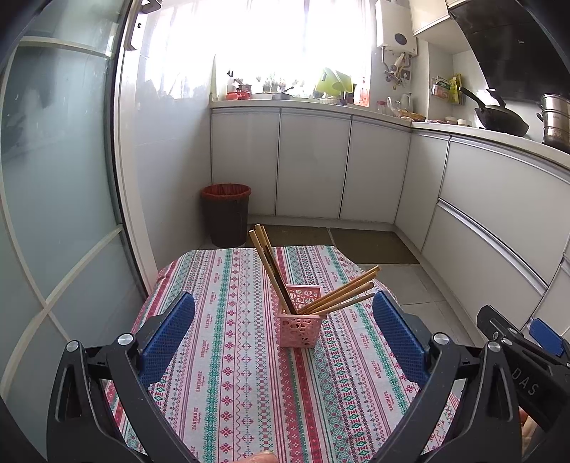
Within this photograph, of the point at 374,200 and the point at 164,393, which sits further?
the point at 374,200

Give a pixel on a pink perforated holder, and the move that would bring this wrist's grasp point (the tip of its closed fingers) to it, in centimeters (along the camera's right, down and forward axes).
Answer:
(298, 320), offset (2.1, 10.4, 19.8)

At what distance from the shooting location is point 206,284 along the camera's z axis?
0.510 meters

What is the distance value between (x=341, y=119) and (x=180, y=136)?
0.841m

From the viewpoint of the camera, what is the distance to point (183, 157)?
82.8cm

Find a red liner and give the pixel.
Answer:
[226, 190]

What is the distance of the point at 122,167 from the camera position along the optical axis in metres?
0.337

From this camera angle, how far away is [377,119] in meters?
1.067

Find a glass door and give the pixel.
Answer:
(53, 177)

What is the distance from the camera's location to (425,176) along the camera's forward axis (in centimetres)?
98.4

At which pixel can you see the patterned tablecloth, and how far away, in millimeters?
(228, 373), 306 millimeters

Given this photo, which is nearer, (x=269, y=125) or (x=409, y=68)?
(x=269, y=125)

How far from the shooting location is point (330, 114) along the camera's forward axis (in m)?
1.070

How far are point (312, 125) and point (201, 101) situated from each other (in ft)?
2.001

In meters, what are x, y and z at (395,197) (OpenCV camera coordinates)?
(0.713, -0.232, 1.279)

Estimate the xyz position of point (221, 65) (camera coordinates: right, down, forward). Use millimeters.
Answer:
(-389, -1030, 1021)

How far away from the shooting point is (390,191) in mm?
1262

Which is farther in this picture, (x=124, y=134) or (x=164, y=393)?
(x=124, y=134)

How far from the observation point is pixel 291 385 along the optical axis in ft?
0.970

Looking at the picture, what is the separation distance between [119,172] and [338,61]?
183.6 centimetres

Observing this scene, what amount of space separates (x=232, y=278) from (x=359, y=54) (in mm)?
1941
